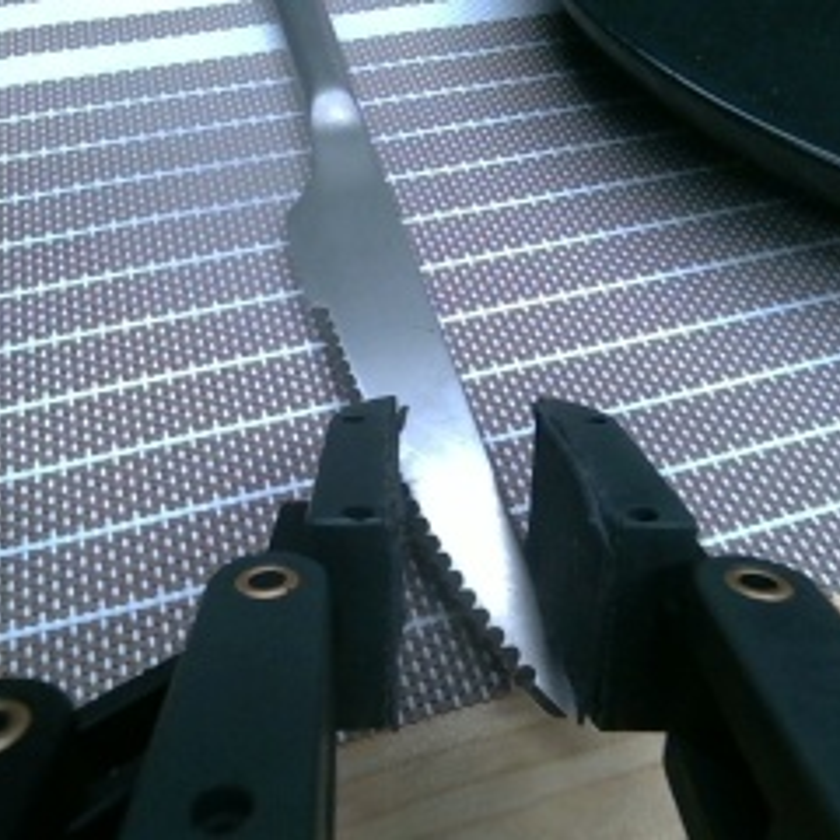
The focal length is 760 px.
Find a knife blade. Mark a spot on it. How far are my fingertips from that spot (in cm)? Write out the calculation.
Where the fingertips would meet: at (464, 466), depth ≈ 11.2 cm
Knife blade: at (351, 260), depth ≈ 12.4 cm
Ahead = object depth - fingertip depth = 12.4 - 11.2 = 1.2 cm
Right of the fingertips ≈ -1.7 cm
Down from the fingertips ≈ -3.3 cm
Total distance = √(ahead² + right² + down²) = √(1.2² + (-1.7)² + (-3.3)²) = 3.9 cm
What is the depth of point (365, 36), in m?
0.180
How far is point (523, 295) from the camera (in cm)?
13.8
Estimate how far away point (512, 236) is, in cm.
14.6
